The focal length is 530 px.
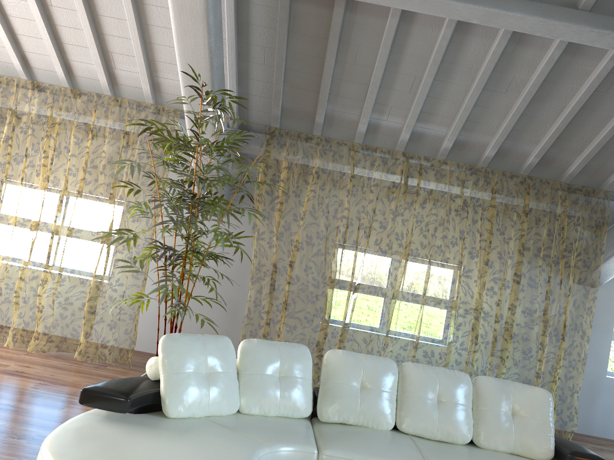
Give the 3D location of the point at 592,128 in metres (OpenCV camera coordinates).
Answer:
(2.57, -0.92, 4.79)

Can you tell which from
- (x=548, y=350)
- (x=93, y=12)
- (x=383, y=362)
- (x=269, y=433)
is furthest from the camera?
(x=548, y=350)

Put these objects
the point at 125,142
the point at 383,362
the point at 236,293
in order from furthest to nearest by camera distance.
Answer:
the point at 125,142 > the point at 236,293 > the point at 383,362

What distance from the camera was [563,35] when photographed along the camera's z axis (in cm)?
375

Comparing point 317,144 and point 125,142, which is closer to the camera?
point 317,144

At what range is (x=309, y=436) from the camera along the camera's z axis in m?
2.87

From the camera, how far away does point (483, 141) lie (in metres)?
5.15

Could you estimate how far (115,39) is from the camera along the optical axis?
4792mm

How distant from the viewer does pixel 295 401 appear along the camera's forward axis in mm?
3118

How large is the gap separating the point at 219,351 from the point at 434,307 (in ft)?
26.7

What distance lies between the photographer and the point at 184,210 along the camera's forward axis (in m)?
6.05

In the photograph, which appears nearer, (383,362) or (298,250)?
(383,362)

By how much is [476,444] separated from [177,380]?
1.83 metres

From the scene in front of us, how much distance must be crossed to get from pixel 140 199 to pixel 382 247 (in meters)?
5.80

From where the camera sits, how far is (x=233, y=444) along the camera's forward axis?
253cm

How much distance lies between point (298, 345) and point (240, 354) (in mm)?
388

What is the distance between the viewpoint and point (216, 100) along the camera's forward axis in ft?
13.6

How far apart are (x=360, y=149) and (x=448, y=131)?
6311 mm

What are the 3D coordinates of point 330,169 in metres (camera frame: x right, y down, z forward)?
(0.52, -1.31, 11.60)

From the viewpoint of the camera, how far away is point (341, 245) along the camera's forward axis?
11.2 m

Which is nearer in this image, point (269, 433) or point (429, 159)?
point (269, 433)

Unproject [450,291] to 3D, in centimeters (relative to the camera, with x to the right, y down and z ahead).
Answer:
(285, 122, 1055)

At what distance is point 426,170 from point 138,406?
8953 mm
